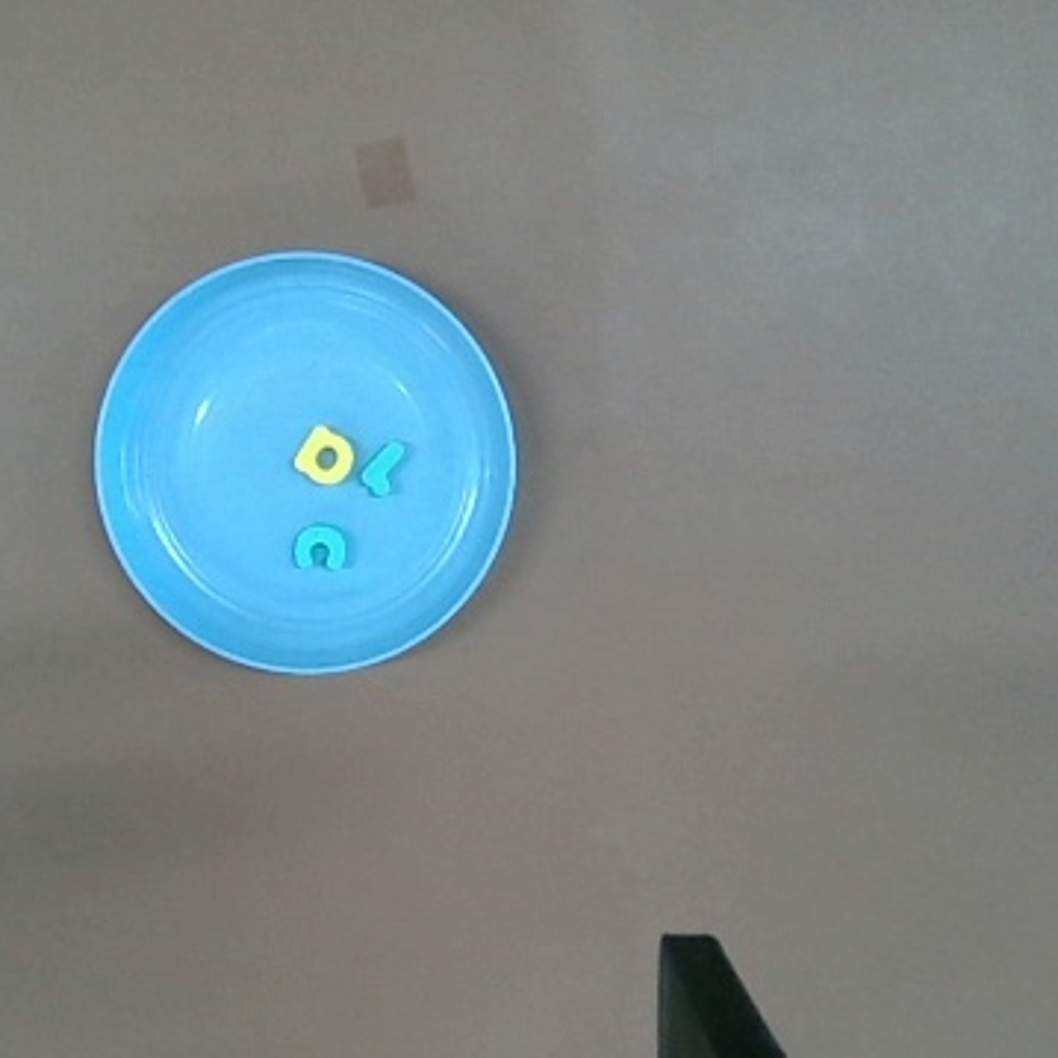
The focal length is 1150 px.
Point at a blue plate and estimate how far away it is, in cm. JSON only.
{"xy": [190, 526], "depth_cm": 55.7}
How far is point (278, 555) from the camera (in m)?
0.56
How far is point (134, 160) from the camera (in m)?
0.54
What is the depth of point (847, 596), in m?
0.56
